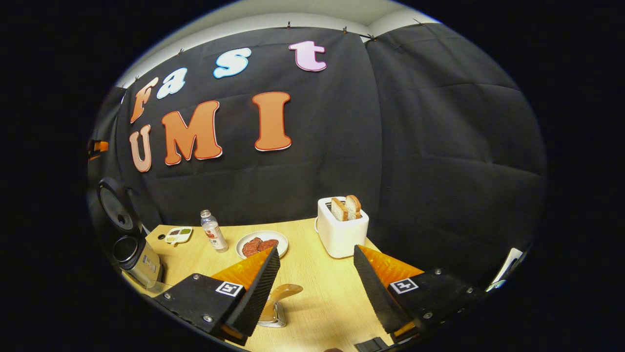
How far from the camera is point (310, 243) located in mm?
537

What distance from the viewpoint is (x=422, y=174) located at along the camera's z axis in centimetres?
58.4

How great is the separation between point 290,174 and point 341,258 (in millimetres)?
453

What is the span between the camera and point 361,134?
2.362 ft

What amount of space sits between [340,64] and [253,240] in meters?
1.025

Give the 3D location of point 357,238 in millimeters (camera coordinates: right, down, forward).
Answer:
(126, 198, 415)

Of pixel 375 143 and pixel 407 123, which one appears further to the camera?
pixel 375 143

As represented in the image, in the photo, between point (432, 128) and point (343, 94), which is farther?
point (343, 94)

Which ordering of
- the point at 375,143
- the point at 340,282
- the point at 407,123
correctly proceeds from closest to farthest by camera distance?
the point at 340,282 < the point at 407,123 < the point at 375,143

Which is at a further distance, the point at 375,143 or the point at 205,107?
the point at 375,143

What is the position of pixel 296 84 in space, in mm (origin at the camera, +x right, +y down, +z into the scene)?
(-80, -491, 592)

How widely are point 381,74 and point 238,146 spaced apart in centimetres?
87.3

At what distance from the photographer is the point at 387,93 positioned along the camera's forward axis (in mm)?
650

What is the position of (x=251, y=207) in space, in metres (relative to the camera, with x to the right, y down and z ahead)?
(-0.302, 0.155, 0.699)

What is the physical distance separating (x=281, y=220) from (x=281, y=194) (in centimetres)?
15.9

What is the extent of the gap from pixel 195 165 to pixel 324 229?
0.641 m

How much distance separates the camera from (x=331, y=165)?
0.730 m

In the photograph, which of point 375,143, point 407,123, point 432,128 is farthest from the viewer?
point 375,143

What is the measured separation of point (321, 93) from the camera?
62.6 centimetres

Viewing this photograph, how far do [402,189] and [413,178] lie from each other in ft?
0.304

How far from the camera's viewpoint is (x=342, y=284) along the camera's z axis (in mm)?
329

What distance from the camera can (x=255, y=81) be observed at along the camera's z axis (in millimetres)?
542

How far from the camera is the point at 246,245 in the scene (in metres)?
0.513
